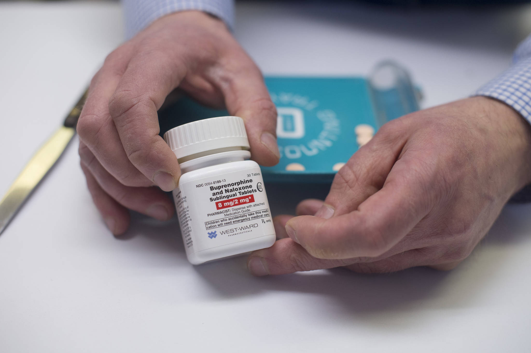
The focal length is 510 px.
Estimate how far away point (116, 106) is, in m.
0.230
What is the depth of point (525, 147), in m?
0.265
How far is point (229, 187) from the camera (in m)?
0.226
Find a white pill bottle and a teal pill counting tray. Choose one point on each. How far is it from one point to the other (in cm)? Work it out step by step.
White pill bottle: at (219, 191), depth ~ 22.4 cm
Teal pill counting tray: at (320, 119), depth ~ 32.8 cm
Gap in the image plane ~ 7.1 cm
Depth gap = 32.8 - 22.4 = 10.4 cm
Total distance = sqrt(gap in the image plane**2 + depth gap**2) = sqrt(7.1**2 + 10.4**2) = 12.6 cm
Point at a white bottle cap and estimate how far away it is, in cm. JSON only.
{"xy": [207, 135], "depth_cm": 23.1}
